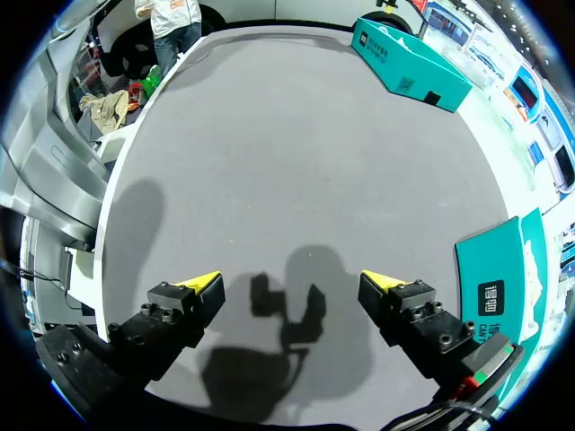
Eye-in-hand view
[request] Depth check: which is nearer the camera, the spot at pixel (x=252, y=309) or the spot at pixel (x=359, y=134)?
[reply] the spot at pixel (x=252, y=309)
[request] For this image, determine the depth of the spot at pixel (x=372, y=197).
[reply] 261mm
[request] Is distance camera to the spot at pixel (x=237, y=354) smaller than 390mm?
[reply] yes
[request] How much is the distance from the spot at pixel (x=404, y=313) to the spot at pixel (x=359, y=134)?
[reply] 314mm
